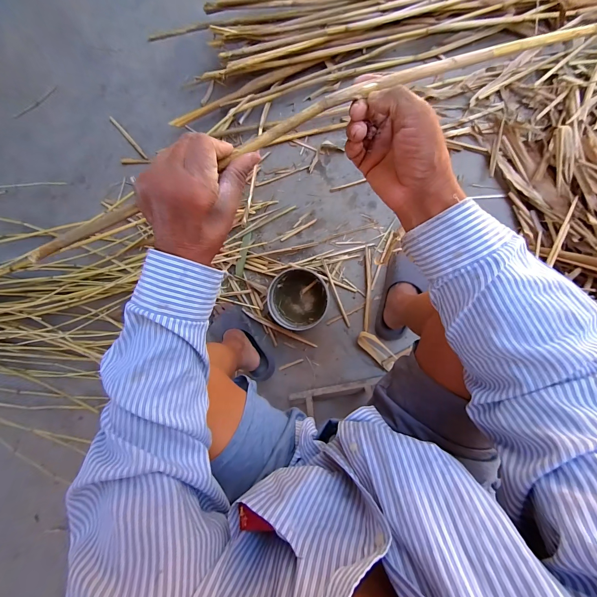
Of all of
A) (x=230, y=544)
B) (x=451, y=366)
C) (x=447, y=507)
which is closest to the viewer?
(x=447, y=507)

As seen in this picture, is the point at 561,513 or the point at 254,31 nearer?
the point at 561,513

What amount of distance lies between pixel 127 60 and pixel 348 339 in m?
1.024

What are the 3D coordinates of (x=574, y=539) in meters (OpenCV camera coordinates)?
(0.170, 0.149, 0.179)

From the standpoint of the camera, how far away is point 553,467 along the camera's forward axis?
0.216m

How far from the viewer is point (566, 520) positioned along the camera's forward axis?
0.188 meters

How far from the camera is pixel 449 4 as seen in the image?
69.4 cm

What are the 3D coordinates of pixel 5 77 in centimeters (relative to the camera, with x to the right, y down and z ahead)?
(-90.0, -67.8, 89.5)

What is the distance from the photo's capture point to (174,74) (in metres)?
0.832

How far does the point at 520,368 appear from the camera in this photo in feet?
0.876

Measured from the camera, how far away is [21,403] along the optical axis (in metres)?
1.001

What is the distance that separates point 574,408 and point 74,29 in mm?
1395

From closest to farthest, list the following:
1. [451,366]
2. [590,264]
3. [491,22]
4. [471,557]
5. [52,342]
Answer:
[471,557] < [451,366] < [590,264] < [491,22] < [52,342]

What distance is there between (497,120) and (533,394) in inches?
31.11

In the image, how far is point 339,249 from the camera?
0.812 meters

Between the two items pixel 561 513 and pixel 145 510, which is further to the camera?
pixel 145 510

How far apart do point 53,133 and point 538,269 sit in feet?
4.068

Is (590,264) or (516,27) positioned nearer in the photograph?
(590,264)

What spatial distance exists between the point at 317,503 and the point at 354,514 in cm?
3.8

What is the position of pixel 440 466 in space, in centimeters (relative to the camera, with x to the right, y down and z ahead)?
(12.4, 14.6, 25.4)

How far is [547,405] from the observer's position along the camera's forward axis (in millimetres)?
246

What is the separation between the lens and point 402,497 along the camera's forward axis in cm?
23.9

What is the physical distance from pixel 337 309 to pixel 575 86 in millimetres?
808
